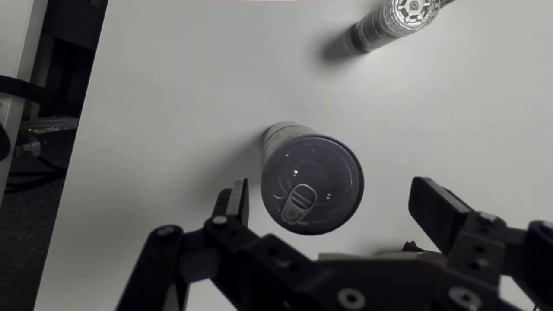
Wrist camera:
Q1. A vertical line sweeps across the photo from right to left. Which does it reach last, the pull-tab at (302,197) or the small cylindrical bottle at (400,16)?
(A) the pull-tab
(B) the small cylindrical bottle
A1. A

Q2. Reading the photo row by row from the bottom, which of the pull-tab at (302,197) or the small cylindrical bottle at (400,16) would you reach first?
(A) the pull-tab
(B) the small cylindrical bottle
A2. A

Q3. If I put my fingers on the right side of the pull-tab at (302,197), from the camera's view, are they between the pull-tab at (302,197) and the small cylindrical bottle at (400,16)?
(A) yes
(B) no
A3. A

